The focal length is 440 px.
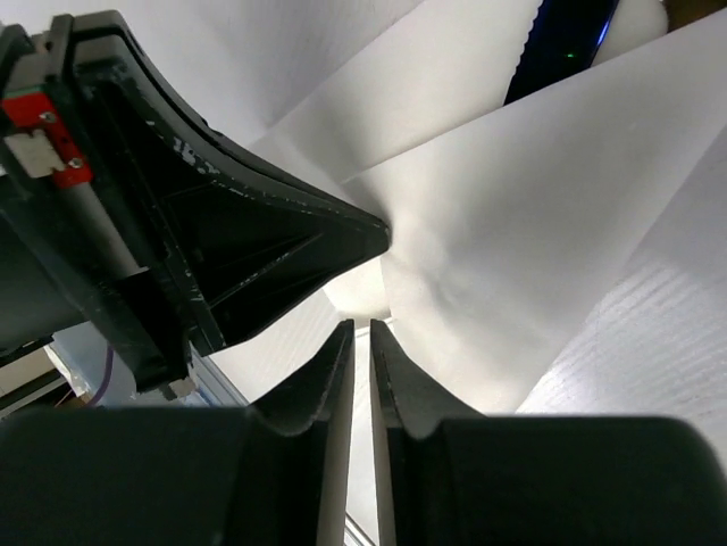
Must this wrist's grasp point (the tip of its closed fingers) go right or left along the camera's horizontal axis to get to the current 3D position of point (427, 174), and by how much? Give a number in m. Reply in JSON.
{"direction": "right", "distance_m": 0.026}

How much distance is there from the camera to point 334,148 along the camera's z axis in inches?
7.62

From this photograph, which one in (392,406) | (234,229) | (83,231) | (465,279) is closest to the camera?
(392,406)

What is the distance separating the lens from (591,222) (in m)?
0.142

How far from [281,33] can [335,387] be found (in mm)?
159

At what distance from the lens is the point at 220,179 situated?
0.126 meters

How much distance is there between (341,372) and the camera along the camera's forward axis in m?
0.101

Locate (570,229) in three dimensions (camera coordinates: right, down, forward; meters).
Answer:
(0.070, -0.014, 0.147)

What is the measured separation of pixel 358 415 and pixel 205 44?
22.4 centimetres

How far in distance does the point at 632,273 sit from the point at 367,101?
11.3 cm

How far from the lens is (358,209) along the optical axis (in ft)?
0.592

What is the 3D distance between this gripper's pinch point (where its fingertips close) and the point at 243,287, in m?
0.044

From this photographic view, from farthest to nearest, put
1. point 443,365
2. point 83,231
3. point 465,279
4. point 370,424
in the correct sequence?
point 370,424
point 443,365
point 465,279
point 83,231

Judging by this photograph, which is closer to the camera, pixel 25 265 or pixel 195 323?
pixel 25 265

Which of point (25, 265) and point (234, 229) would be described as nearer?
point (25, 265)

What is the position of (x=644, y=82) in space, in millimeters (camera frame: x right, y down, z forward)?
(76, -50, 118)

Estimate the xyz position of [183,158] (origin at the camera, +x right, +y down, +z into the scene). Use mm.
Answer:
(-47, -29, 116)

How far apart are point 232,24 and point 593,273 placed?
185 mm

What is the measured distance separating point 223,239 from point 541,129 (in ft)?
0.354

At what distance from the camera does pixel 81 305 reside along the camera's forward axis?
0.385ft

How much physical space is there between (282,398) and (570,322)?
121 mm

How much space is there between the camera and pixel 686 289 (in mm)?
133

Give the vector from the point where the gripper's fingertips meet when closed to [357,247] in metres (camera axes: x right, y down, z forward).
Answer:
(-0.001, -0.027, 0.033)

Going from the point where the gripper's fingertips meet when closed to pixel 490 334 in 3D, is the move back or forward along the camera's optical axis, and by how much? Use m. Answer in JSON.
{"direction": "forward", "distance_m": 0.037}

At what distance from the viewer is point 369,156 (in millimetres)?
184

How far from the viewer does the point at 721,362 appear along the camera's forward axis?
0.446ft

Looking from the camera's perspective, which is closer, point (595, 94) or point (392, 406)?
point (392, 406)
